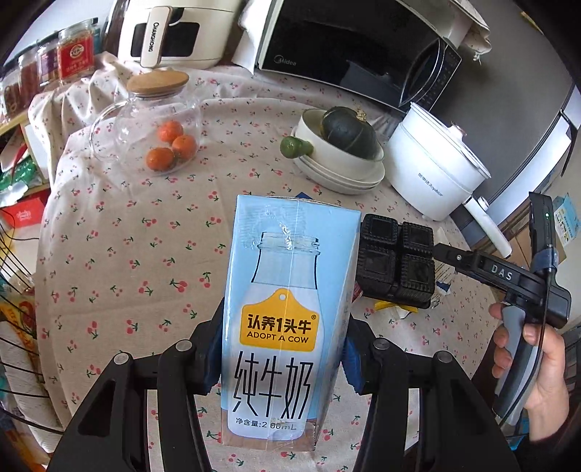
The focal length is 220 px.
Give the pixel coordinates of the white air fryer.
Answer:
(170, 32)

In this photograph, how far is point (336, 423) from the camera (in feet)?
0.540

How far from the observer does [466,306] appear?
0.304 metres

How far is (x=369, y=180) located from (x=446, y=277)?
19.5cm

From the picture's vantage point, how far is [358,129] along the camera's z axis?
0.287m

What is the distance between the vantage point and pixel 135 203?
0.743 ft

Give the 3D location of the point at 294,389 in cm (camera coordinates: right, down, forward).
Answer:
(0.4, 5.8, 7.6)

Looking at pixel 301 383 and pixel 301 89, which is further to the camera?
pixel 301 89

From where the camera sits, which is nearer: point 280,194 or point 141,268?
point 141,268

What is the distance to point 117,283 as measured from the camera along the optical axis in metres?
0.174

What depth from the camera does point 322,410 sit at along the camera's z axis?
7.6 centimetres

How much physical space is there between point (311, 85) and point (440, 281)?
1.408ft

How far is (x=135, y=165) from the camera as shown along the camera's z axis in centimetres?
25.5

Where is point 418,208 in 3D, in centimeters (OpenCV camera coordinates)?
(27.3, -7.3, 39.1)

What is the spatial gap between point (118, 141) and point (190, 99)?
0.120m

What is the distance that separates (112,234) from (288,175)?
0.258m

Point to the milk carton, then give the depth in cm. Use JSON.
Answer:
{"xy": [286, 326], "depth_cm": 7.9}

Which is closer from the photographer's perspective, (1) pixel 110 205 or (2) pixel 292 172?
(1) pixel 110 205

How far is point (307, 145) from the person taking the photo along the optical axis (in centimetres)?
28.3
